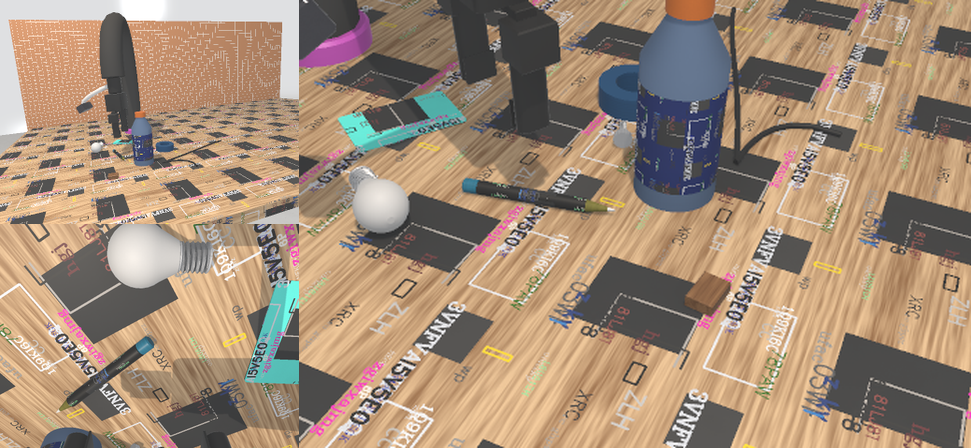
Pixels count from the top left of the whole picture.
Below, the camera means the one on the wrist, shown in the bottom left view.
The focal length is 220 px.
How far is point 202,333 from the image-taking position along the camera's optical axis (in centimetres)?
16.3

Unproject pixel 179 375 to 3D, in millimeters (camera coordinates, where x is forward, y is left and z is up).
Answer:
(181, -25, -32)

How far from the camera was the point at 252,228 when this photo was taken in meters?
0.130

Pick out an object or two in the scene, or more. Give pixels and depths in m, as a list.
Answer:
- pen (109, 372): 0.167 m
- card (283, 338): 0.165 m
- bulb (153, 254): 0.105 m

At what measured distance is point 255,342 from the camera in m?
0.167

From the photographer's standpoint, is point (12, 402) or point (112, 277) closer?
point (112, 277)

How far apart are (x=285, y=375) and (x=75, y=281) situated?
0.587 ft

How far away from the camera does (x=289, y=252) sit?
0.137 meters

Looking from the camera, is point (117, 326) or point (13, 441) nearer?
point (117, 326)

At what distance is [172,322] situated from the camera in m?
0.159

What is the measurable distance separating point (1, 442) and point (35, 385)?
89mm

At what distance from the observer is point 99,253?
0.446 ft

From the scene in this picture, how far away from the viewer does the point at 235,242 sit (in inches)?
5.26

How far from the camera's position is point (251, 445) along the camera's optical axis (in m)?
0.226

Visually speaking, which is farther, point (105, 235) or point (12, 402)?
point (12, 402)

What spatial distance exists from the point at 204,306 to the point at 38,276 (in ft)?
0.363

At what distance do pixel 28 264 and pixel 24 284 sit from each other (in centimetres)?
1.4

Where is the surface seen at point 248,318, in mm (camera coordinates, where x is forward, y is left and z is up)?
(158, -71, 12)
